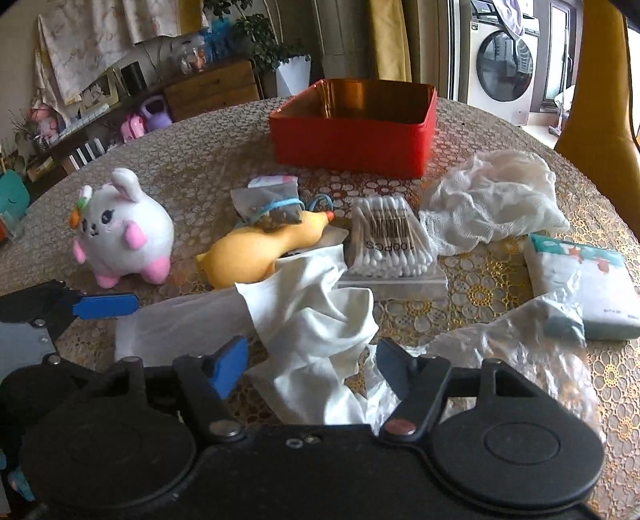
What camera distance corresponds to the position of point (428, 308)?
19.3 centimetres

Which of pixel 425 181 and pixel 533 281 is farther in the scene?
pixel 425 181

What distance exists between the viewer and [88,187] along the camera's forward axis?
0.768 ft

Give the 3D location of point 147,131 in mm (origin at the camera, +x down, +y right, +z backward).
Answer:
(-823, -970, -1407)

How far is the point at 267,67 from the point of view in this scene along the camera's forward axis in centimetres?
128.7

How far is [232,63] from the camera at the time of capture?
1.258 m

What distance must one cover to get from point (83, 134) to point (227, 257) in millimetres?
2009

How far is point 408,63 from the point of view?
1.167m

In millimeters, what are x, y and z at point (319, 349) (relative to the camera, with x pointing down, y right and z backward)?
(38, 3, -144)

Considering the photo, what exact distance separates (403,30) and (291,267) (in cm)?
149.5

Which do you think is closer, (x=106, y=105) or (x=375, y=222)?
(x=375, y=222)

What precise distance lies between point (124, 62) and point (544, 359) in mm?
2166

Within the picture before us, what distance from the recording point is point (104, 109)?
130.0cm

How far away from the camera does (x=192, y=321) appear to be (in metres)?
0.184

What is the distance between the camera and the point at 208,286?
23.6cm

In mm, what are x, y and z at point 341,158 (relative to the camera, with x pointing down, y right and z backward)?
(-123, 30, -306)

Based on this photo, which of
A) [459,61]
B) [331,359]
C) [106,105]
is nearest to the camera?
[331,359]

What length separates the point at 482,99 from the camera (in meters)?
1.275

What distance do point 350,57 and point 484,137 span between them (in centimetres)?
132.8

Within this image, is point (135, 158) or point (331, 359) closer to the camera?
point (331, 359)

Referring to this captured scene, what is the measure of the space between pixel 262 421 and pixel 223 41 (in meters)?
1.936

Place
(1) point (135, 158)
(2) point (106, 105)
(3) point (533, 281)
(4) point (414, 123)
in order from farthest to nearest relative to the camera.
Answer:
(2) point (106, 105), (1) point (135, 158), (4) point (414, 123), (3) point (533, 281)

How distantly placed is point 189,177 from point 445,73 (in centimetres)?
140.0
